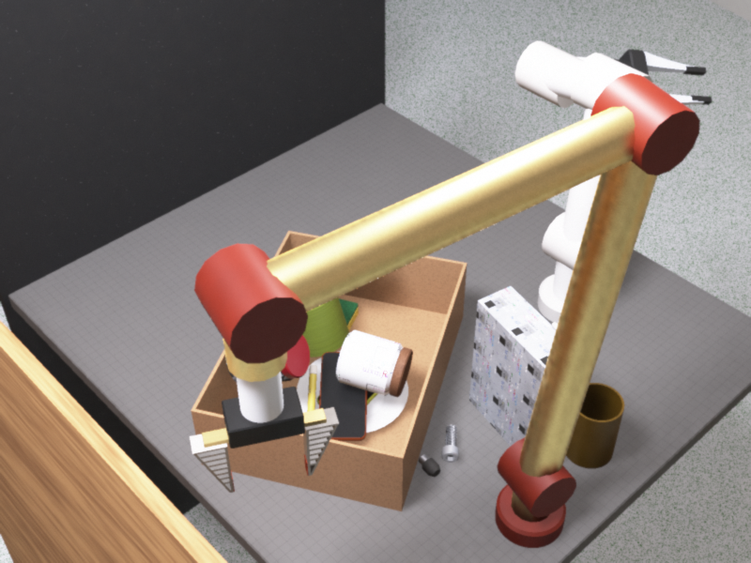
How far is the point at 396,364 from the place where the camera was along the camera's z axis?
1457 mm

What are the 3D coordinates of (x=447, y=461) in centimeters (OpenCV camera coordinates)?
(10.4, 26.0, 146.6)

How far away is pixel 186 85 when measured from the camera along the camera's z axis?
69.94 inches

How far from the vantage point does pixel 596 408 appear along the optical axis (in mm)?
1474

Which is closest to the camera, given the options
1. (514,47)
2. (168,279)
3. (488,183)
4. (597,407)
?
(488,183)

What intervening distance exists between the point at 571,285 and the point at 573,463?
1.437 ft

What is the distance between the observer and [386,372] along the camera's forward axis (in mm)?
1454

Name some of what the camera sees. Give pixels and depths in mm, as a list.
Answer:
- plug (429, 465): 1440 mm
- bolt (451, 445): 1461 mm

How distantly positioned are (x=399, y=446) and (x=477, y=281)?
1.273 ft

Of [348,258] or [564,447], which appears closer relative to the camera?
[348,258]

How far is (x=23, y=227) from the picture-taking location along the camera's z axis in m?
1.687

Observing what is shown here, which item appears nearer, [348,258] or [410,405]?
[348,258]

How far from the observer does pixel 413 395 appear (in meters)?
1.560

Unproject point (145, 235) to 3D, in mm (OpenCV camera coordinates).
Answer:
(-419, -85, 1852)

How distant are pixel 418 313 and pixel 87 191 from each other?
0.605 meters

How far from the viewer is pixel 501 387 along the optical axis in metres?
1.444

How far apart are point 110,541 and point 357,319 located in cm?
59.8

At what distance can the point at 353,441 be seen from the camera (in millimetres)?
1495
